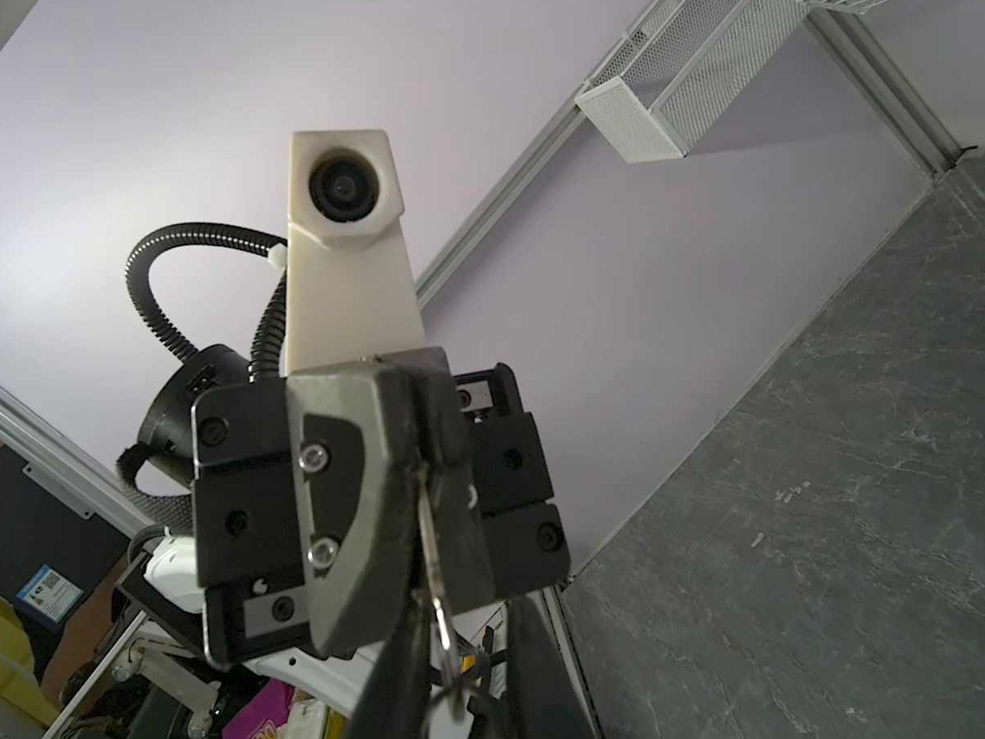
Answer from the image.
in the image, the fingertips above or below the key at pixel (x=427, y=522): below
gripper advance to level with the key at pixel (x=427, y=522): 7 millimetres
